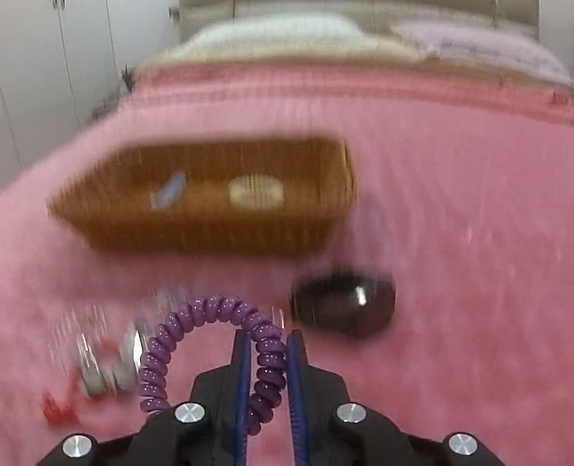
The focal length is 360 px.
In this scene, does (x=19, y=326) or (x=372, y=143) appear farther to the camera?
(x=372, y=143)

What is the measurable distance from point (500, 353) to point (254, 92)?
93.5 centimetres

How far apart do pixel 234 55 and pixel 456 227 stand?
3.459 feet

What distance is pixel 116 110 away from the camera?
99.7 centimetres

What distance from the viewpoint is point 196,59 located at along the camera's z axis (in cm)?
113.8

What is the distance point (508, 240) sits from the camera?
12.65 inches

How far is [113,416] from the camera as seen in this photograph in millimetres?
180

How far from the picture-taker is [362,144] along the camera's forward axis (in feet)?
1.845

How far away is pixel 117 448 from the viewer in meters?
0.062

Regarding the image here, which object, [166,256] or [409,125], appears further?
[409,125]

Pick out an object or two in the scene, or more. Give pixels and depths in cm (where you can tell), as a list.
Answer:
- purple spiral hair tie (204, 317)
- black wristwatch (345, 303): 22.5 cm

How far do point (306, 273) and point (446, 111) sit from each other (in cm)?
70.3

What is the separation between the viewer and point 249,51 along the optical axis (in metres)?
1.141

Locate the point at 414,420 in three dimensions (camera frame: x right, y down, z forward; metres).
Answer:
(0.073, 0.103, 0.175)

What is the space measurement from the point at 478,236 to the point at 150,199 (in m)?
0.360

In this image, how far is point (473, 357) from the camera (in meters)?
0.209

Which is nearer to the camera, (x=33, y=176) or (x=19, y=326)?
(x=19, y=326)

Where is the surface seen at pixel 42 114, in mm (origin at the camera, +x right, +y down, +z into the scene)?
(-1094, -562, 1317)
